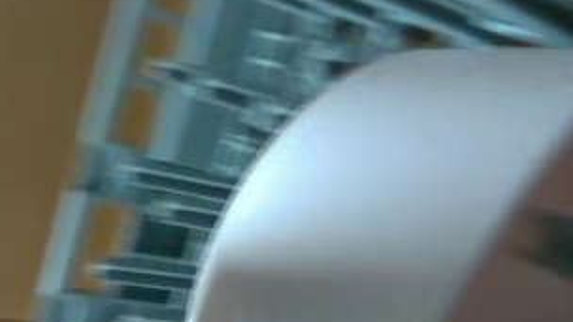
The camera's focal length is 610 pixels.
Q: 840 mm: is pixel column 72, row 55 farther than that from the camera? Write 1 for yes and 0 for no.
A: 0
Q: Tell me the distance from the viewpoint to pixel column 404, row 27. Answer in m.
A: ~0.266 m
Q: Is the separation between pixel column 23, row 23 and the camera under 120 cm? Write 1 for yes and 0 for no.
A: 1
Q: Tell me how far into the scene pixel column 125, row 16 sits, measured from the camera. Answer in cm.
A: ~32.6 cm
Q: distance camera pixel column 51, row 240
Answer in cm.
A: ~55.2 cm
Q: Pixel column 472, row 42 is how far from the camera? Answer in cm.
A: ~23.6 cm
